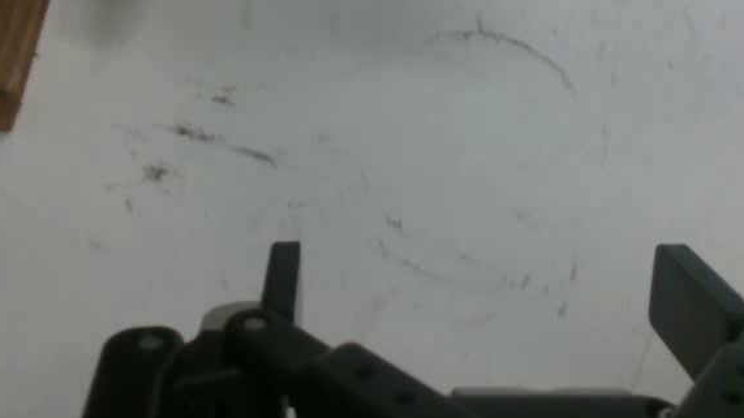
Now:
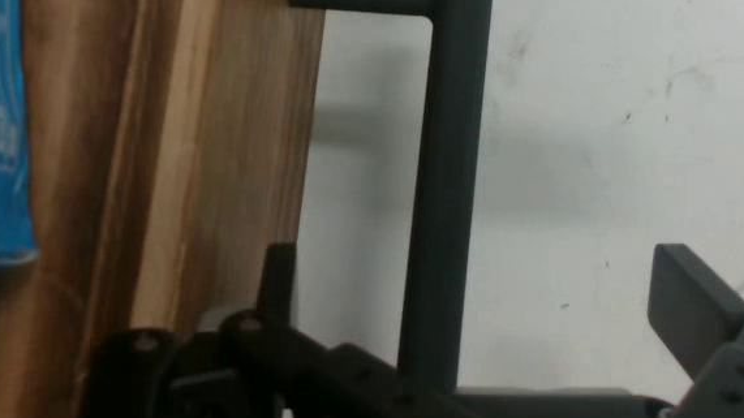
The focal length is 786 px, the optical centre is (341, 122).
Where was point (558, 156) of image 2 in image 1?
out of view
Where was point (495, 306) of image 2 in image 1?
out of view
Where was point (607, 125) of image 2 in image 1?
out of view
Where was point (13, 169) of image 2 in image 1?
out of view
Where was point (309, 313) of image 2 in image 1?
out of view
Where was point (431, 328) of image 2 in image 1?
out of view
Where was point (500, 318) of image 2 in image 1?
out of view
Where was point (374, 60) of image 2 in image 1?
out of view
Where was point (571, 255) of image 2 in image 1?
out of view
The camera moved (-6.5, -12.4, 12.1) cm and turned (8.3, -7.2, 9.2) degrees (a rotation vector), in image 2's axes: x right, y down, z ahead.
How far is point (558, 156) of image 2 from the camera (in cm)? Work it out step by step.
Match in image 1: out of view, so can't triangulate
Estimated depth ≈ 26.8 cm
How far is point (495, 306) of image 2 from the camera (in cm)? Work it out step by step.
Match in image 1: out of view, so can't triangulate
Estimated depth ≈ 26.2 cm
